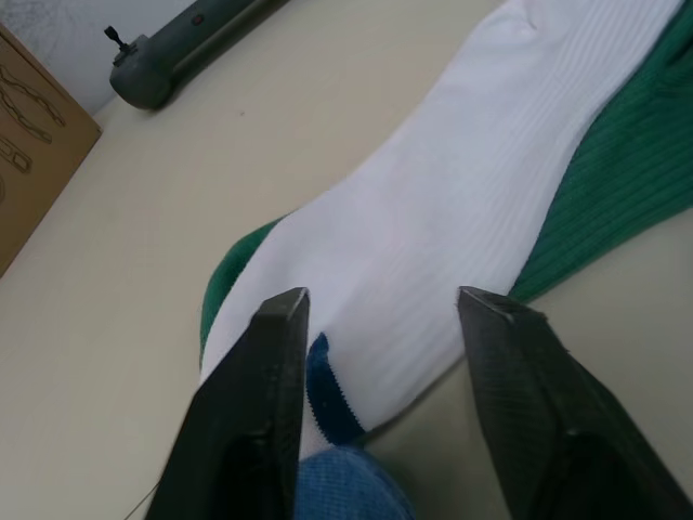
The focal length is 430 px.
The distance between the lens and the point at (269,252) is 13.8cm.
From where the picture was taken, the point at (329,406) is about 9.9cm away.
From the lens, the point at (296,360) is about 7.9cm away.
